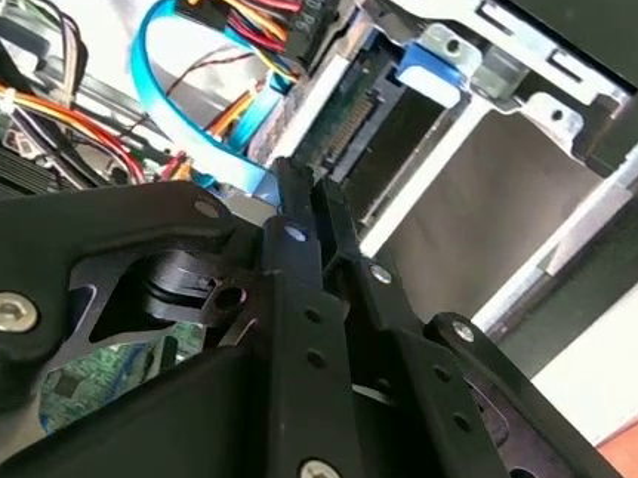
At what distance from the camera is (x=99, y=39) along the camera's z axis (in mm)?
298

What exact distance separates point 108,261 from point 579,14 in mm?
117

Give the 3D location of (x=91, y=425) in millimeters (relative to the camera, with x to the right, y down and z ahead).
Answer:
(-26, 22, 65)

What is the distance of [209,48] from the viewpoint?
0.995 feet

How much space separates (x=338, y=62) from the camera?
0.168m

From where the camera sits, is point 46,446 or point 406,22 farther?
point 406,22

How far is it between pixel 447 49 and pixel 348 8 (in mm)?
50

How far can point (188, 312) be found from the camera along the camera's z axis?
0.359 ft

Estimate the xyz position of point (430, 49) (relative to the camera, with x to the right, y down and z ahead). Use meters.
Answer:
(0.028, -0.049, 0.154)

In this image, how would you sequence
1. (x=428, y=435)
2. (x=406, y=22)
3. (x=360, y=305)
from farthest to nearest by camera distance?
(x=406, y=22)
(x=360, y=305)
(x=428, y=435)

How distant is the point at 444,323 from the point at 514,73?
0.079m

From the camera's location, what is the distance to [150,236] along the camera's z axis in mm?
97

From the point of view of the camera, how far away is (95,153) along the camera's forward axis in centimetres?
29.2

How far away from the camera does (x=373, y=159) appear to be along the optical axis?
0.575ft

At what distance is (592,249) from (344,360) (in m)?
0.112

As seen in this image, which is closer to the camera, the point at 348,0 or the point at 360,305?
the point at 360,305

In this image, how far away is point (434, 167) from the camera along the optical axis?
0.177 metres
